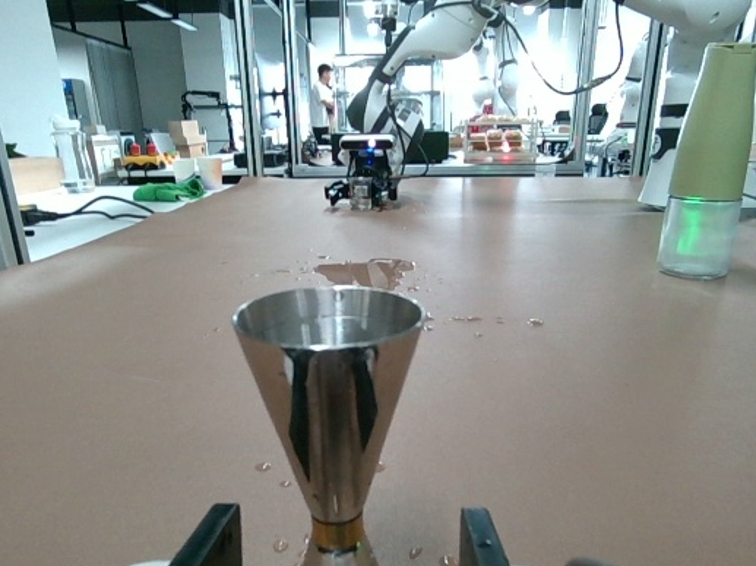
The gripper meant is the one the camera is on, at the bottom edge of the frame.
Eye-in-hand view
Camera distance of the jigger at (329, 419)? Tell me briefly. Maybe 13 cm.
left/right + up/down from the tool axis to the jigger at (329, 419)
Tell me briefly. Shift 0 cm left and 5 cm up.
